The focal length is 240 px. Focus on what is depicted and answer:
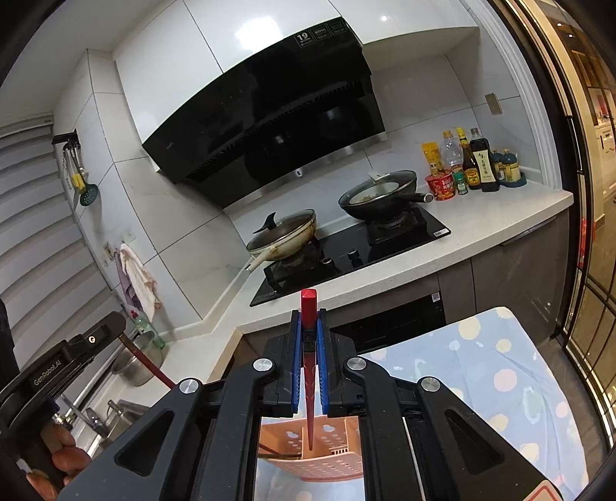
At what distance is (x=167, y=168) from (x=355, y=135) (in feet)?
2.674

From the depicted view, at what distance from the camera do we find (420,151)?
3.240 feet

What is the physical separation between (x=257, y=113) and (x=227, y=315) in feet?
2.534

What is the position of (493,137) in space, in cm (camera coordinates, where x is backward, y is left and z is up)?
(-78.3, -89.0, 58.9)

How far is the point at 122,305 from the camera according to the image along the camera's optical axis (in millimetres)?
893

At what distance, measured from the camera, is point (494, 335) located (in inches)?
14.00

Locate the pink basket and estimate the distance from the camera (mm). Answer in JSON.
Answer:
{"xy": [331, 459], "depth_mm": 210}

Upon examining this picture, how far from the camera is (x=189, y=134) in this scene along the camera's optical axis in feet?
2.394

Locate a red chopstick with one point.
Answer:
[308, 304]

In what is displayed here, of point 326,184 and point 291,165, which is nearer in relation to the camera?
point 291,165

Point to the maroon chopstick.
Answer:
(150, 365)

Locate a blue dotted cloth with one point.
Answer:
[501, 385]

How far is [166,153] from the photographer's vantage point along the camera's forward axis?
2.526 ft

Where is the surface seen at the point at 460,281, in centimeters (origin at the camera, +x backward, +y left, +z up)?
(-62.7, -46.4, -7.0)

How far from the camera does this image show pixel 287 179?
42.85 inches

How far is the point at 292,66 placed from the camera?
58.8cm

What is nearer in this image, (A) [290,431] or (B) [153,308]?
(A) [290,431]

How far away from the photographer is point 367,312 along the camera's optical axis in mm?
707

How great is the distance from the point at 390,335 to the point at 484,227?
46.6 centimetres

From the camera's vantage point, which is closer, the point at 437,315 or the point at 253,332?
the point at 437,315

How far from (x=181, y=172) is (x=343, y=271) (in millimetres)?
764
